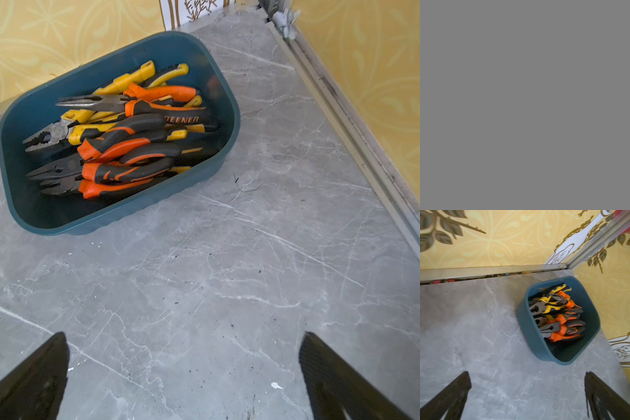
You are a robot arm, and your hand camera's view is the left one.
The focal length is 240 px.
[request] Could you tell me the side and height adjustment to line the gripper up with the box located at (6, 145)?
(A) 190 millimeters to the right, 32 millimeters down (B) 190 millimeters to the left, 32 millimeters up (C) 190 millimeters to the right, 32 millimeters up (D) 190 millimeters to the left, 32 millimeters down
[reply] (B) 190 millimeters to the left, 32 millimeters up
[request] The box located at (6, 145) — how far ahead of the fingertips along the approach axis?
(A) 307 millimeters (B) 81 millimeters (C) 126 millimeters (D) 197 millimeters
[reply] (D) 197 millimeters
